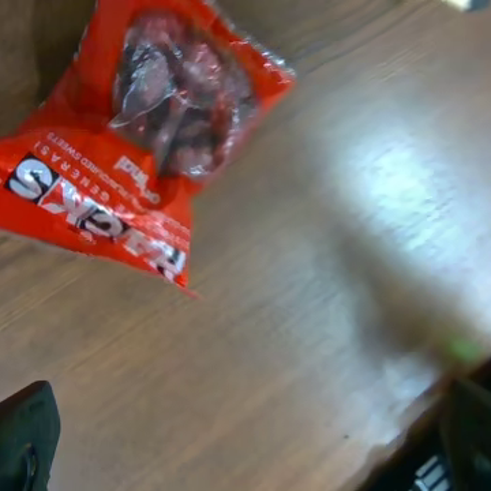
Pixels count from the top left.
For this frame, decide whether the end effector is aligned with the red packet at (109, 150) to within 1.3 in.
nope
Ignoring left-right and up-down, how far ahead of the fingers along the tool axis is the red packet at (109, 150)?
12.4 cm
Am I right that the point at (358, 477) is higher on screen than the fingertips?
nope
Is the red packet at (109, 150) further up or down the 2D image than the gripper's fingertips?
up
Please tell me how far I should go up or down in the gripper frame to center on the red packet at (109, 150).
up 2.4 cm
